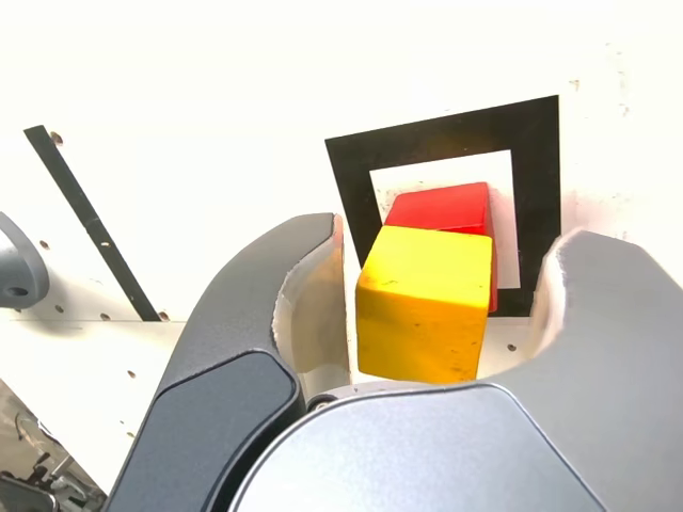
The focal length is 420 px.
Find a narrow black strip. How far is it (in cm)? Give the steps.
Position in the image: (91, 224)
Edge pixels: (32, 126), (153, 320)
Size in pixels = √((153 − 32)² + (320 − 126)²) = 229 px
Actual size ≈ 14.9 cm
Distance = focal length × actual size / size in pixels = 420 × 14.9 / 229 = 27.3 cm
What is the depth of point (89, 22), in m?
0.20
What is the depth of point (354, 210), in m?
0.21
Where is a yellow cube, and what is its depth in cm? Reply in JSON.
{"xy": [425, 303], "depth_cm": 12.5}
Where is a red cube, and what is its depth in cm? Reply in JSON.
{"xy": [443, 206], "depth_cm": 17.3}
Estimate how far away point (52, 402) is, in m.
0.46
